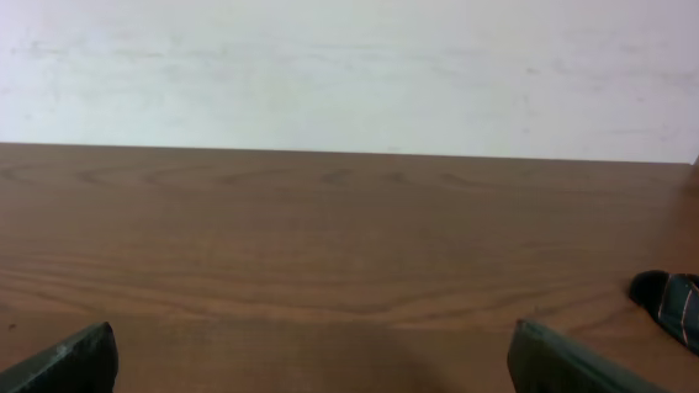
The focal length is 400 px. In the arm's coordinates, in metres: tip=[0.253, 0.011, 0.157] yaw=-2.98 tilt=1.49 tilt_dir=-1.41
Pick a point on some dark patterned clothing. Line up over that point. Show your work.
Dark patterned clothing: pixel (677, 295)
Spot straight below the gripper: below the image
Gap right in the image ≈ 0.288 m
Gap up in the image ≈ 0.174 m
Image right, in the arm's axes = (cos(yaw), sin(yaw)) = (cos(-2.98), sin(-2.98)) = (-0.987, -0.161)
Image up, in the arm's axes = (-sin(yaw), cos(yaw)) = (0.161, -0.987)
Move = gap right · image right + gap up · image up = 0.288 · (-0.987, -0.161) + 0.174 · (0.161, -0.987) = (-0.256, -0.218) m
New position = tip + move = (0.253, 0.011) + (-0.256, -0.218) = (-0.003, -0.207) m
Length of the move = √((-0.256)² + (-0.218)²) = 0.336 m
Lined up before moving (within 0.02 m)? 0.336 ≥ 0.02, so no
